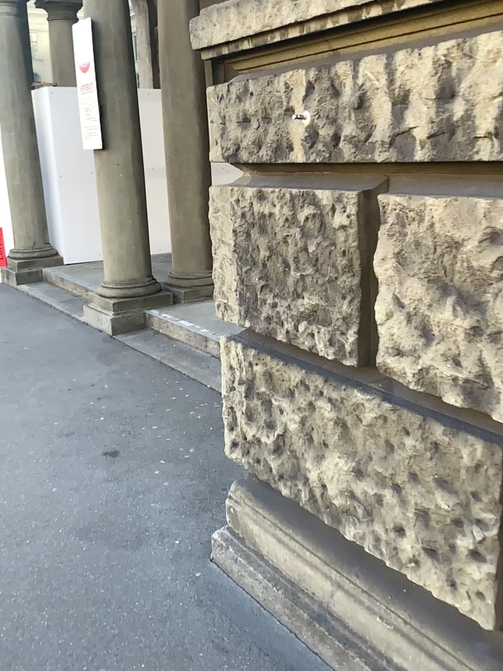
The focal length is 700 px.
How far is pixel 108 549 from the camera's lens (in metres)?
2.73

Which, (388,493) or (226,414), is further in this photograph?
(226,414)

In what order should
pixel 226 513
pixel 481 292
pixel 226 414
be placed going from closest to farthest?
pixel 481 292, pixel 226 414, pixel 226 513

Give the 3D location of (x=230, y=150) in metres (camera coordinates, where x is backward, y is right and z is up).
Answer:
(-2.14, -0.07, 0.57)

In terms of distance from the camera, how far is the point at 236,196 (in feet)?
7.10

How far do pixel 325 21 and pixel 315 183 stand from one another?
0.40 m

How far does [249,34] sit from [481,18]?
0.74 metres

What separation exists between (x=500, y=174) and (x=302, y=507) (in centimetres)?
123

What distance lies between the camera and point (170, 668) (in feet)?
6.85

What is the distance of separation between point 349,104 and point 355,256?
37 centimetres

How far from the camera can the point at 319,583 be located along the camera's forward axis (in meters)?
2.12

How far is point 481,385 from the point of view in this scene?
4.80 ft

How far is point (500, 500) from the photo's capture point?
149cm

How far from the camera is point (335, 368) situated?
1.90 meters

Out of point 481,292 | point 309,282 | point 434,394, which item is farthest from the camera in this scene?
point 309,282

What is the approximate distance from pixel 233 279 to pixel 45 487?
1.63m

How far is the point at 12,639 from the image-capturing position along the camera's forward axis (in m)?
2.27

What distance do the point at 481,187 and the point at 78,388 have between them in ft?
12.1

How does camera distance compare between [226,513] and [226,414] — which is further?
[226,513]

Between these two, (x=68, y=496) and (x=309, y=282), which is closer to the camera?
(x=309, y=282)

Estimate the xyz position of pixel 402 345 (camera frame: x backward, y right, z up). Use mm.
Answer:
(-1649, 354, -23)

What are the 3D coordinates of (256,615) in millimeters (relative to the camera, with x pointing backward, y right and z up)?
(-2279, 16, -898)

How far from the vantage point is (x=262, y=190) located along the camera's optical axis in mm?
2043
